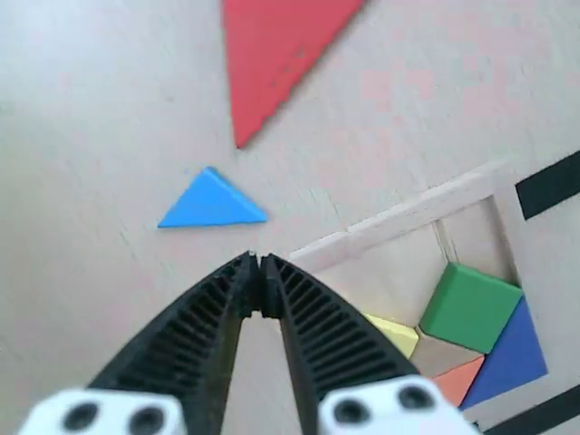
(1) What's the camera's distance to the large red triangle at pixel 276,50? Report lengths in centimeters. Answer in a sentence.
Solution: The large red triangle at pixel 276,50 is at a depth of 16.5 cm.
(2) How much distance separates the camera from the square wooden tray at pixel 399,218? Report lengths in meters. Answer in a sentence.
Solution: The depth of the square wooden tray at pixel 399,218 is 0.191 m.
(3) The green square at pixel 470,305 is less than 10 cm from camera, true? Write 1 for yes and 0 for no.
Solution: 0
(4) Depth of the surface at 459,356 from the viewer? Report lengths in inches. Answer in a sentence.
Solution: The camera sees the surface at 459,356 at a depth of 8.1 in.
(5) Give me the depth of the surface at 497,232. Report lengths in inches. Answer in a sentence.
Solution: Seen from the camera, the surface at 497,232 lies at a depth of 7.7 in.
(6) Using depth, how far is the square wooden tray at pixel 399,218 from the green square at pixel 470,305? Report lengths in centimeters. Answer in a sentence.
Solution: Going straight from the square wooden tray at pixel 399,218 to the green square at pixel 470,305 covers 5.6 cm.
